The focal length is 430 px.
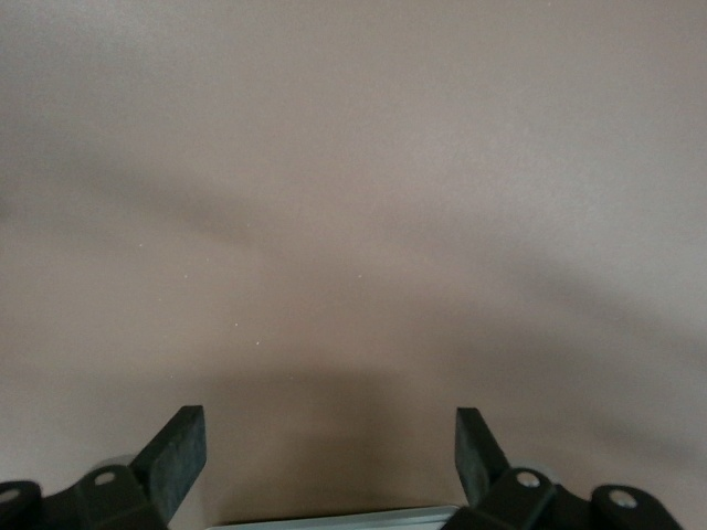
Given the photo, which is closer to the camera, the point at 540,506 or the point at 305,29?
the point at 540,506

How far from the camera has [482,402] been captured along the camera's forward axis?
1.426 feet

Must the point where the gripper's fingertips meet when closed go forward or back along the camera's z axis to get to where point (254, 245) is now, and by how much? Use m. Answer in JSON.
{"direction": "forward", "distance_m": 0.192}

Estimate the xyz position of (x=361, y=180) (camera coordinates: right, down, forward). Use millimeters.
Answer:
(4, -72, 347)

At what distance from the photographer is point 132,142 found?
1.050ft

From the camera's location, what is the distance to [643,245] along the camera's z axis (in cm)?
39.5

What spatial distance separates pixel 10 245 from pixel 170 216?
127 millimetres

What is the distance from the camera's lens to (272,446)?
425 mm

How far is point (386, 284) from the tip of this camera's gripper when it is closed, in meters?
0.224

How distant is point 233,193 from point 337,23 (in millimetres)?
148

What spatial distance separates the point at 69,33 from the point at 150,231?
0.145 meters

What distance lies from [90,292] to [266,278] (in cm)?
14.6

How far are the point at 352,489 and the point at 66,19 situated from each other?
1.574ft

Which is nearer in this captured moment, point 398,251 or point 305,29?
point 305,29

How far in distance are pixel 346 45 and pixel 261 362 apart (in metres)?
0.274

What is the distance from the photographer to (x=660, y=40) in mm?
335

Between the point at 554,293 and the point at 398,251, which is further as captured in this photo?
the point at 554,293

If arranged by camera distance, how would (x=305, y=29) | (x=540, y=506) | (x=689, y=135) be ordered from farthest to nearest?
(x=689, y=135), (x=305, y=29), (x=540, y=506)

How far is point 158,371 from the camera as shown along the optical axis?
384mm

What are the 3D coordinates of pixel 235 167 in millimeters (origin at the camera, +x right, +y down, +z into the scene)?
(-95, -80, 334)

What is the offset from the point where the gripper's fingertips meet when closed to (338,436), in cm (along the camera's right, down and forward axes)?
(-0.8, 10.6, 26.6)

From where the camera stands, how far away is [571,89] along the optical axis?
34.1 cm

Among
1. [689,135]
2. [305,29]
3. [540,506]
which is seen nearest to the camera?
[540,506]

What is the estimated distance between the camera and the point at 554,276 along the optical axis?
396 millimetres

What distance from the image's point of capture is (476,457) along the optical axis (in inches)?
4.83

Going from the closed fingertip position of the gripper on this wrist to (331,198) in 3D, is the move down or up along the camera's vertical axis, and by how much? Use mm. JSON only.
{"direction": "up", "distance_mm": 121}

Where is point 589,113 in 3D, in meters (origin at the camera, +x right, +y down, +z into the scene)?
(0.190, -0.128, 0.348)
